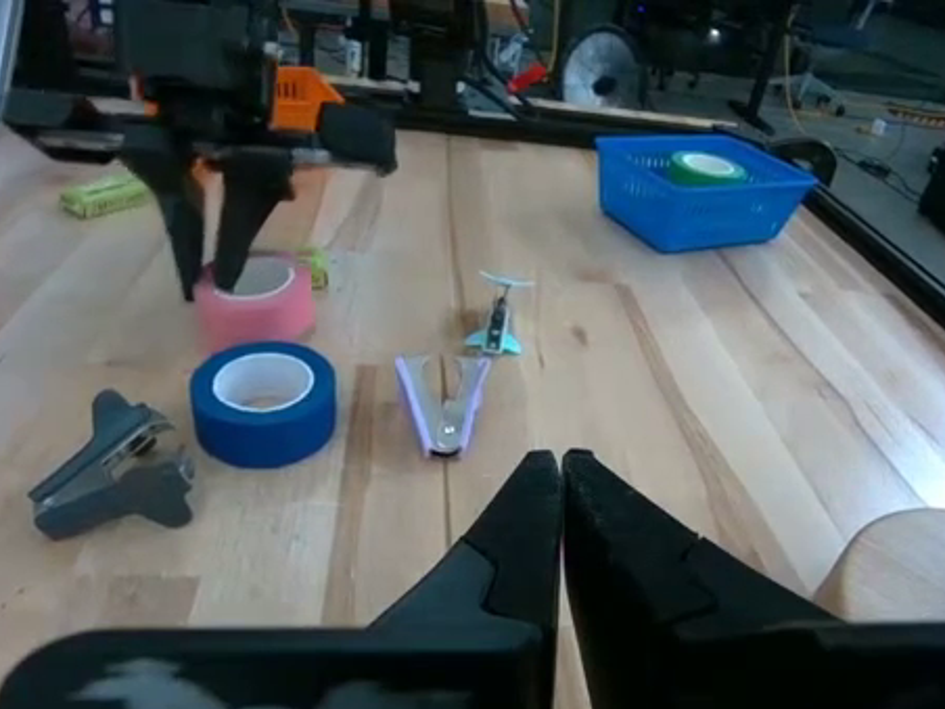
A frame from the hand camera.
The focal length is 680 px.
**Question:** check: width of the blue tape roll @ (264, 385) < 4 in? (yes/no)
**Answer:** yes

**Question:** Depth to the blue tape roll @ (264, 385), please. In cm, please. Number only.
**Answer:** 29.7

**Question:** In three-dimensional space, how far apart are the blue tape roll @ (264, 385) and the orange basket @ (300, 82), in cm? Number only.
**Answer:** 34.6

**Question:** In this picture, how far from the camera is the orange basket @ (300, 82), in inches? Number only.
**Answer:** 21.3

